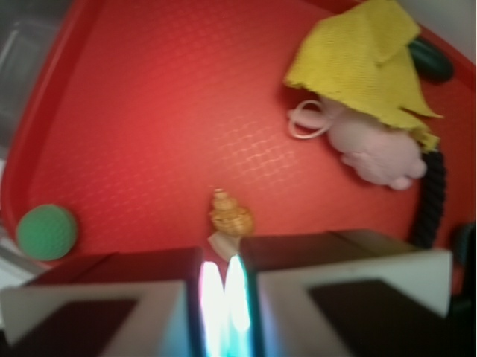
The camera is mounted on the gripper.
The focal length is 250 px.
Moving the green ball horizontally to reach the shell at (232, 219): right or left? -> right
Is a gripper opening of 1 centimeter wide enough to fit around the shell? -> no
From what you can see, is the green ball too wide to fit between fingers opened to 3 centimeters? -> yes
